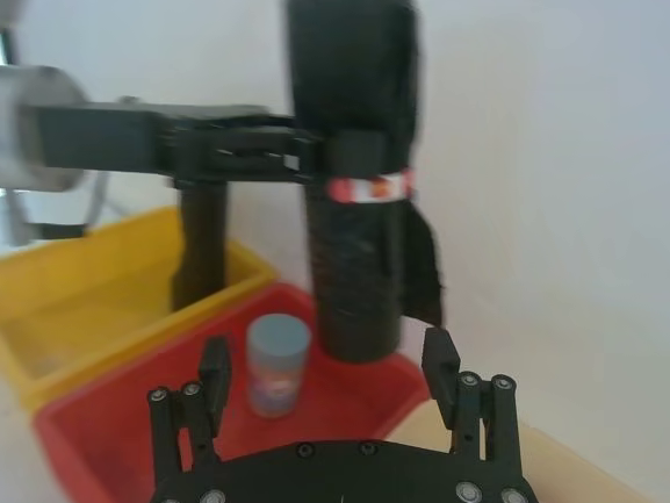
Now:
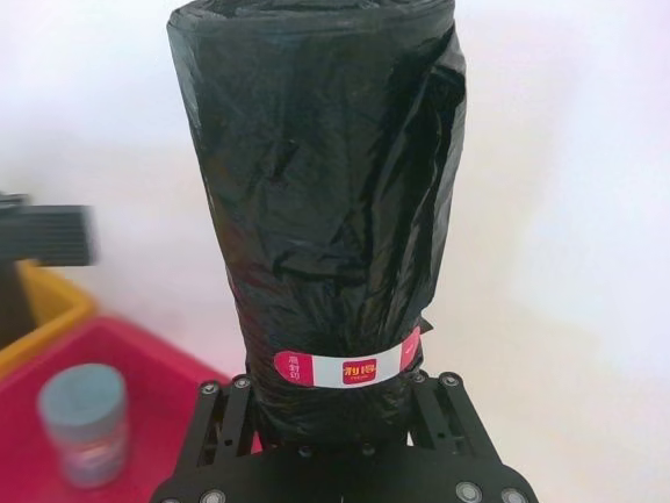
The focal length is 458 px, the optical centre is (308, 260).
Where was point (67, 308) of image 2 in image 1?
[254, 274]
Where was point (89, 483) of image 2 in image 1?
[270, 413]
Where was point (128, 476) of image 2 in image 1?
[297, 415]
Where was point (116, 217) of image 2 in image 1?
hidden
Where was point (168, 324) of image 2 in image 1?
hidden
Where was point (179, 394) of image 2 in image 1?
hidden
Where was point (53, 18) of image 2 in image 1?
hidden
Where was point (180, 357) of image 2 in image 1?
hidden
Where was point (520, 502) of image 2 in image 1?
on the gripper
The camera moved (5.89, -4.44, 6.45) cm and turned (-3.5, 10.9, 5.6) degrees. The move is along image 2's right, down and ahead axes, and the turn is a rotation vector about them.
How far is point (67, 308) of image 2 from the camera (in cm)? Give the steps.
Match in image 1: (254, 274)
Lens distortion: small
With the camera's turn undone = (254, 274) rotated by (3.5, -10.9, -5.6) degrees = (163, 256)
Disparity in x = 163 - 67 = 96 px
Pixels from centre = 163 - 308 = -145 px
Depth = (focal length * move right - pixels from centre * move ahead) / disparity = (458 * 5.89 - (-145) * 6.45) / 96 = (2697.62 - (-935.25)) / 96 = 3632.87 / 96 = 37.8 cm
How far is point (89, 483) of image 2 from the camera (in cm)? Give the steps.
Match in image 1: (270, 413)
Lens distortion: small
With the camera's turn undone = (270, 413) rotated by (3.5, -10.9, -5.6) degrees = (196, 394)
Disparity in x = 196 - 89 = 107 px
Pixels from centre = 196 - 308 = -112 px
Depth = (focal length * move right - pixels from centre * move ahead) / disparity = (458 * 5.89 - (-112) * 6.45) / 107 = (2697.62 - (-722.4)) / 107 = 3420.02 / 107 = 32.0 cm
